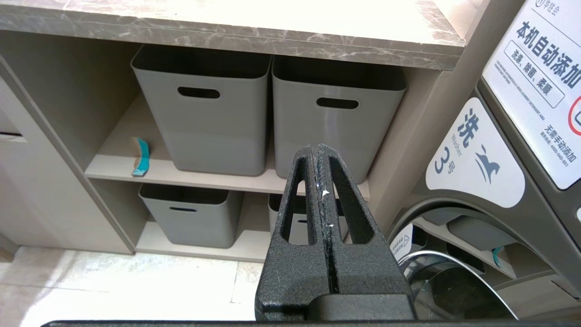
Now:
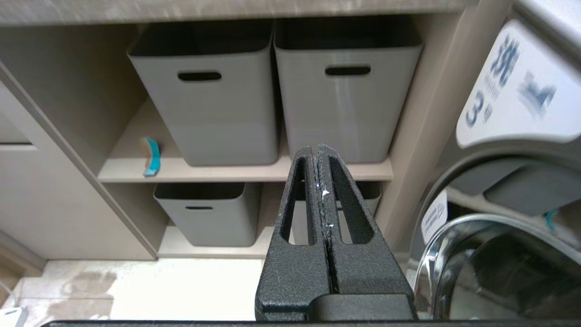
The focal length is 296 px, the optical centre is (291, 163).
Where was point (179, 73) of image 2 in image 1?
[179, 88]
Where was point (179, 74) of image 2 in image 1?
[180, 89]
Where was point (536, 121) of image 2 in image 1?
[487, 186]
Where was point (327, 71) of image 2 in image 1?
[319, 101]
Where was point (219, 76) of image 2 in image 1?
[217, 95]
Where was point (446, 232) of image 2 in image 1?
[408, 262]
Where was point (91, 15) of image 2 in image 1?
[105, 34]
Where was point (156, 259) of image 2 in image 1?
[133, 253]
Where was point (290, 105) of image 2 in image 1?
[281, 127]
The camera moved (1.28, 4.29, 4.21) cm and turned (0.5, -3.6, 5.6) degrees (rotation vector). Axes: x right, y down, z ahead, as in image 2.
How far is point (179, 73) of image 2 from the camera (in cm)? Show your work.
Same point in image 1: (179, 88)
Lens distortion: small
With the camera's turn undone = (179, 88) rotated by (-0.5, 3.6, -5.6) degrees = (194, 102)
Disparity in y = 102 - 73 = 29 px
Pixels from centre = 102 - 163 = -61 px
Depth = (focal length * move down - pixels from centre * move ahead) / disparity = (296 * 4.29 - (-61) * 4.21) / 29 = (1269.84 - (-256.81)) / 29 = 1526.65 / 29 = 52.6 cm
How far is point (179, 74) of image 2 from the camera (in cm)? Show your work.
Same point in image 1: (180, 89)
Lens distortion: small
With the camera's turn undone = (180, 89) rotated by (-0.5, 3.6, -5.6) degrees = (195, 103)
Disparity in y = 103 - 74 = 29 px
Pixels from centre = 103 - 163 = -60 px
Depth = (focal length * move down - pixels from centre * move ahead) / disparity = (296 * 4.29 - (-60) * 4.21) / 29 = (1269.84 - (-252.6)) / 29 = 1522.44 / 29 = 52.5 cm
